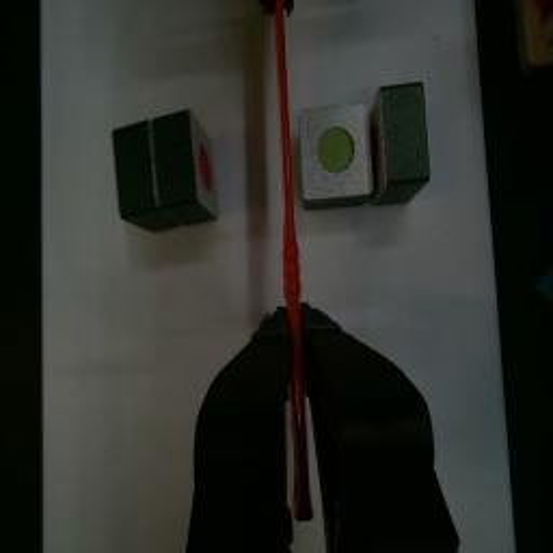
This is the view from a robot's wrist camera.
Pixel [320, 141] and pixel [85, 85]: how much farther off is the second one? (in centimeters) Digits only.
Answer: 4.5
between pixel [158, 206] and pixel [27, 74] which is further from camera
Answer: pixel [27, 74]
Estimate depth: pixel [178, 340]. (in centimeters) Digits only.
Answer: 20.2
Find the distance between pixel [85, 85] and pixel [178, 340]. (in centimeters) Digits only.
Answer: 13.8
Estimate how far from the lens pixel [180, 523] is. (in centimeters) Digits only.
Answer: 19.6
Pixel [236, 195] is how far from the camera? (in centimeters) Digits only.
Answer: 20.3
